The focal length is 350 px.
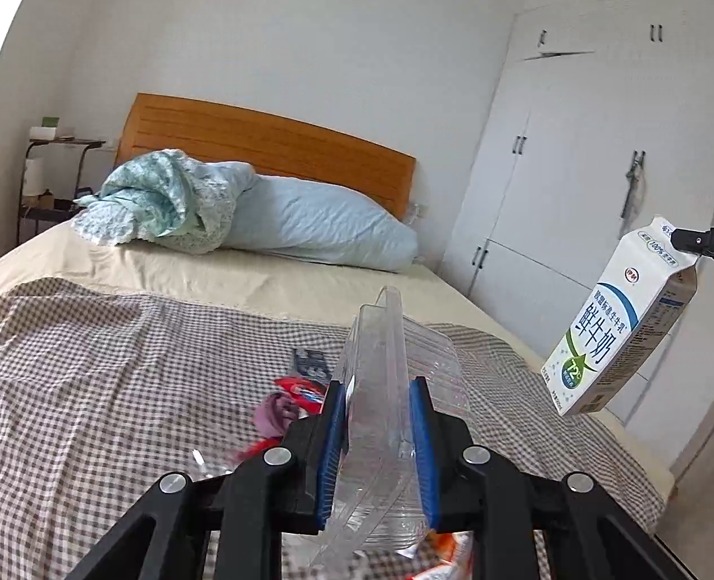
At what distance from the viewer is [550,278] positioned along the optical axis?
152.7 cm

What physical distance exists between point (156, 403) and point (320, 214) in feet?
3.405

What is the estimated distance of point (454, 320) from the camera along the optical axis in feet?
3.802

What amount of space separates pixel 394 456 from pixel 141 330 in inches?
24.73

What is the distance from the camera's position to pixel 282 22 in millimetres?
1532

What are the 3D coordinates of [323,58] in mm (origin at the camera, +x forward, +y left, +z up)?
(1692, 212, 1343)

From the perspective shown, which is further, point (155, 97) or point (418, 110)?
point (418, 110)

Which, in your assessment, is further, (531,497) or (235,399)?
(235,399)

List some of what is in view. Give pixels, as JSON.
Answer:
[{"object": "checked blanket", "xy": [68, 404]}, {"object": "clear plastic clamshell box", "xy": [388, 376]}]

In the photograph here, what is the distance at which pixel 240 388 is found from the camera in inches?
21.12

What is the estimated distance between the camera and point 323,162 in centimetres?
185.5

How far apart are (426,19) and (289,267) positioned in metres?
1.886

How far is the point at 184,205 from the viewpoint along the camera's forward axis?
0.928 meters

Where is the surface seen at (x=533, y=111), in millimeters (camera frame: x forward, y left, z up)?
(1711, -1047, 1091)

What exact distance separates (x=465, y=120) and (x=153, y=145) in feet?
6.360

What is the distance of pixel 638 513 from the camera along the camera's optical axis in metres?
0.381

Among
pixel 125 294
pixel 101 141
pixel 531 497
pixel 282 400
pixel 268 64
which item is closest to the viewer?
pixel 531 497

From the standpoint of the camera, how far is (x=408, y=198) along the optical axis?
2.088m
